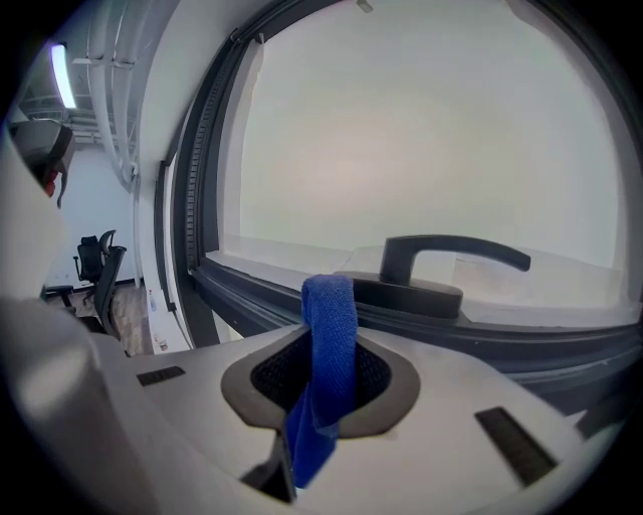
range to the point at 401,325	10cm
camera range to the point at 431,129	11cm
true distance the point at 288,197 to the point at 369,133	14cm
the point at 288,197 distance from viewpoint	22cm
